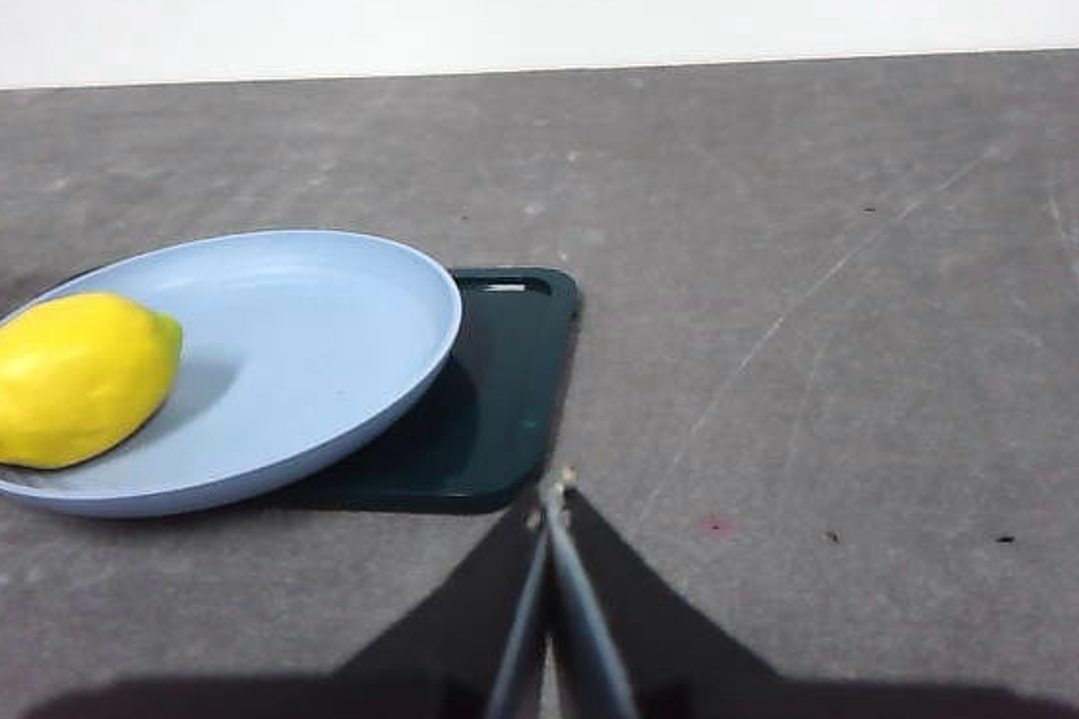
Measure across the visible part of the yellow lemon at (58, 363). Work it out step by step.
Actual size ≈ 5.7 cm
Edge pixels: (24, 312), (113, 445)
Apparent size = √((113 − 24)² + (445 − 312)²) = 160 px
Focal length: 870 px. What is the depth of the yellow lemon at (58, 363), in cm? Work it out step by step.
Depth = focal length × actual size ÷ apparent size = 870 × 5.7 ÷ 160 = 31.0 cm
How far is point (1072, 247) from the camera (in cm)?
42.6
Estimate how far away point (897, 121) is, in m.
0.58
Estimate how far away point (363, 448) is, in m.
0.33
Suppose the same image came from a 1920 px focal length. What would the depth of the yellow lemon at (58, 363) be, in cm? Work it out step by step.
Depth = focal length × actual size ÷ apparent size = 1920 × 5.7 ÷ 160 = 68.4 cm
